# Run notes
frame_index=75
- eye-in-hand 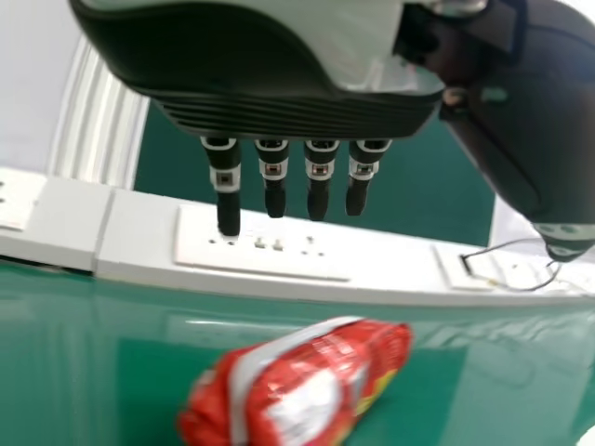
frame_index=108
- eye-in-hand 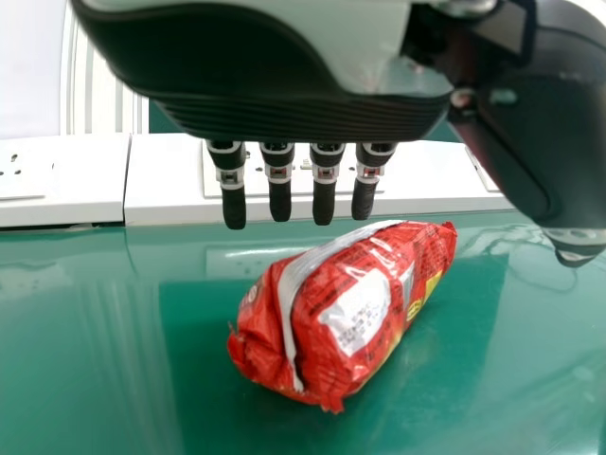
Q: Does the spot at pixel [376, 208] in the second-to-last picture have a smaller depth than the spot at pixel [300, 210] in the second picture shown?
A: Nope.
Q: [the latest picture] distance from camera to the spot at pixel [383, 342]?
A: 12.3 centimetres.
